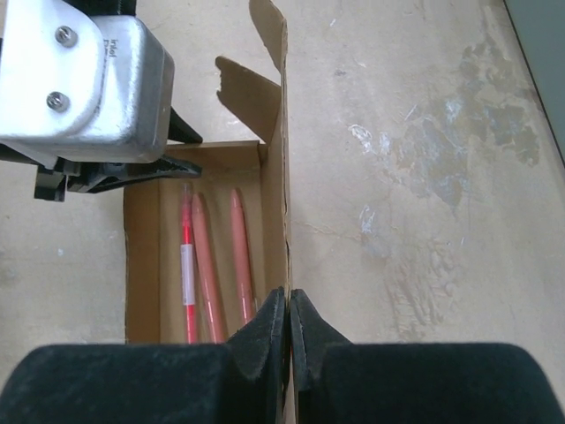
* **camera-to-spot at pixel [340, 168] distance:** 33.7 cm.
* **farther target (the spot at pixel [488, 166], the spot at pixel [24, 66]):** The spot at pixel [488, 166].
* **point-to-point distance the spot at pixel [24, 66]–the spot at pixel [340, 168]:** 25.6 cm.
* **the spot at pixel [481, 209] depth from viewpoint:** 32.9 cm.
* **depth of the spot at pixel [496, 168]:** 33.6 cm.
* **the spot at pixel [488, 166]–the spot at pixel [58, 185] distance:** 33.5 cm.
